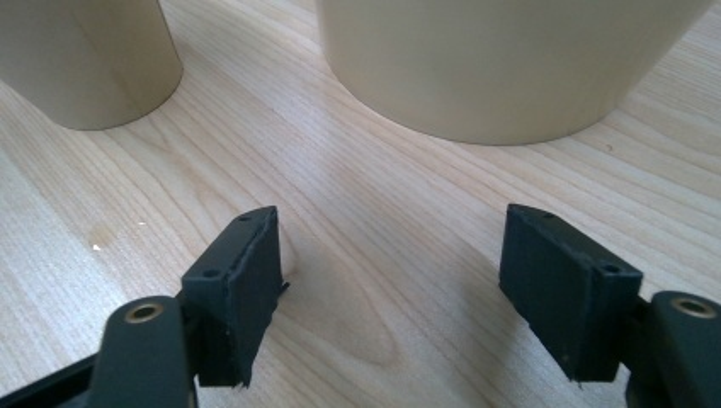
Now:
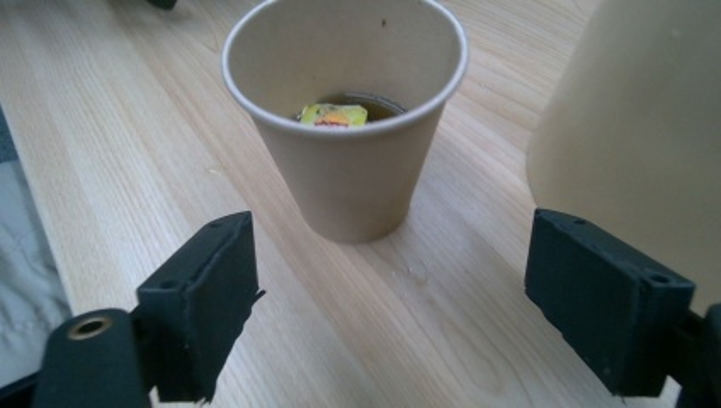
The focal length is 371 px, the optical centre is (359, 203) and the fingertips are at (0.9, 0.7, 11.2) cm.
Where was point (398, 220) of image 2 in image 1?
[162, 97]
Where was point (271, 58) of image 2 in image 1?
out of view
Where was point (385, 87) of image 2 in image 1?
out of view
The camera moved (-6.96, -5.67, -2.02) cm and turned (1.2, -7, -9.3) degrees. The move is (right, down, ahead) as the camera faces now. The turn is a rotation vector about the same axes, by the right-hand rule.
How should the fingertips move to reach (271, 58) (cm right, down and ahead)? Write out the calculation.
In image 1: out of view, so can't triangulate
Estimated depth ≈ 13.0 cm
Right of the camera = (x - centre x) · depth / focal length = (271 - 359) · 13.0 / 371 = -3.1 cm
Down from the camera = (y - centre y) · depth / focal length = (58 - 203) · 13.0 / 371 = -5.1 cm
Offset = (right, down, depth) - fingertips = (-3.1, -5.1, 13.0) - (0.9, 0.7, 11.2) = (-4.0, -5.8, 1.8) cm
Between the fingers? no
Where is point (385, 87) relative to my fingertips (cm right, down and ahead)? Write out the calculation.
In image 1: out of view, so can't triangulate
Estimated depth ≈ 15.5 cm
Right of the camera = (x - centre x) · depth / focal length = (385 - 359) · 15.5 / 371 = 1.1 cm
Down from the camera = (y - centre y) · depth / focal length = (87 - 203) · 15.5 / 371 = -4.8 cm
Offset = (right, down, depth) - fingertips = (1.1, -4.8, 15.5) - (0.9, 0.7, 11.2) = (0.2, -5.5, 4.3) cm
Between the fingers? no
